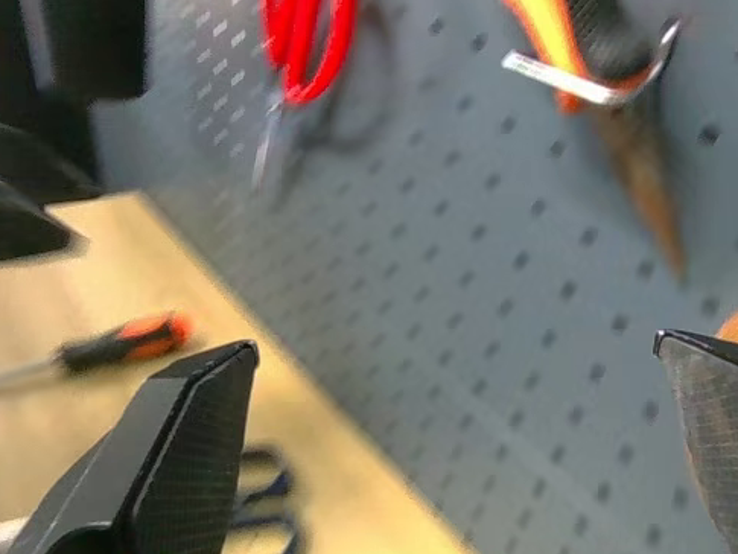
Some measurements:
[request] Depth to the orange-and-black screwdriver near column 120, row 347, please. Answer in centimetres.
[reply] About 41.3 centimetres
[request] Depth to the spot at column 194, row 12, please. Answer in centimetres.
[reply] About 41.8 centimetres
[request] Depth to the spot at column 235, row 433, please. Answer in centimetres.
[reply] About 9.5 centimetres
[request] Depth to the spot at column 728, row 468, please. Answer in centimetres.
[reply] About 8.3 centimetres
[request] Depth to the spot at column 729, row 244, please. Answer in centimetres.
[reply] About 17.8 centimetres
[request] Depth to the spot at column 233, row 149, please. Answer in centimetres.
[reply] About 41.7 centimetres
